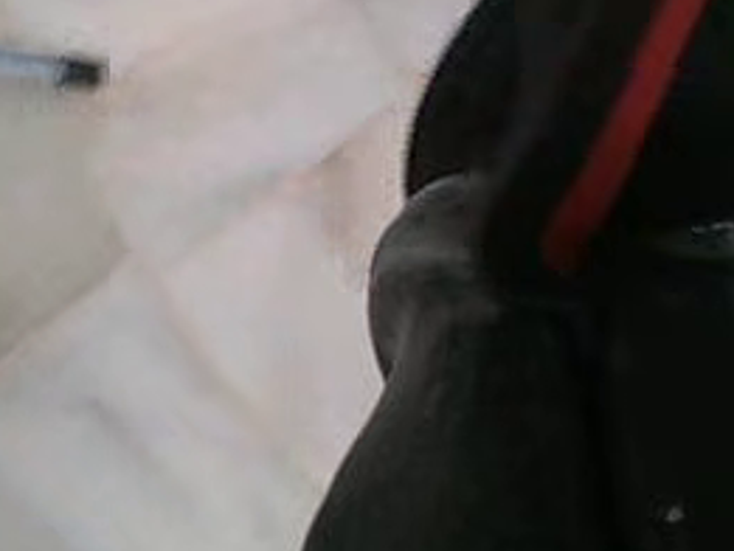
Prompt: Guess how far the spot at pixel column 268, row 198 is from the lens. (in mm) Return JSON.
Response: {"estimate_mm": 852}

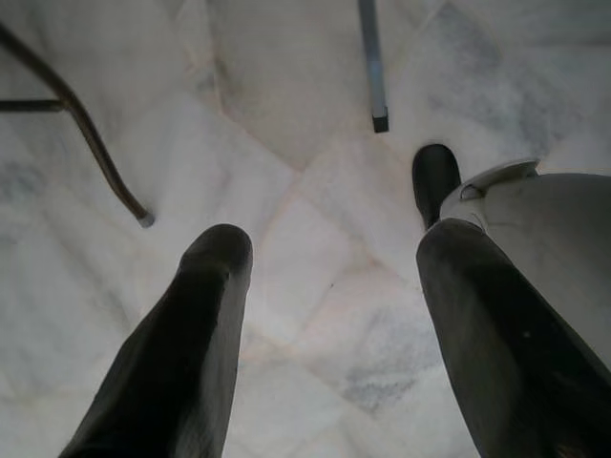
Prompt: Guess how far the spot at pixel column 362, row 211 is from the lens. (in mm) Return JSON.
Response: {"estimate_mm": 612}

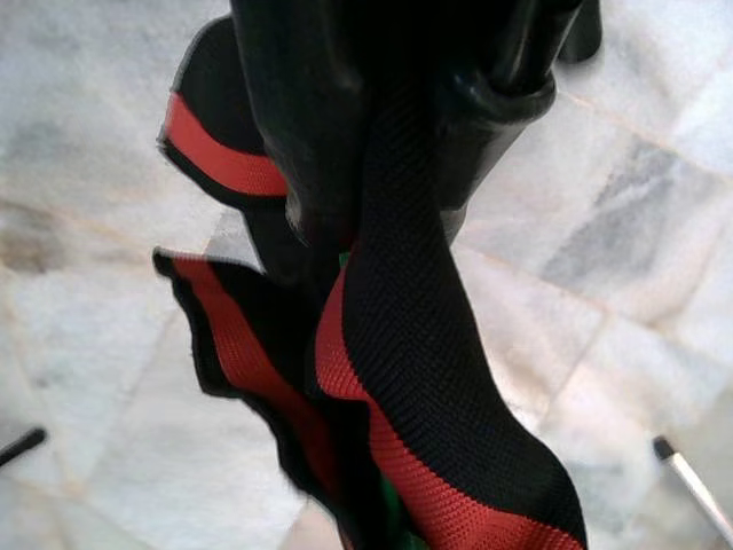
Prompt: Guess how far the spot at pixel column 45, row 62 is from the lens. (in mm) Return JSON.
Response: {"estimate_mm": 573}

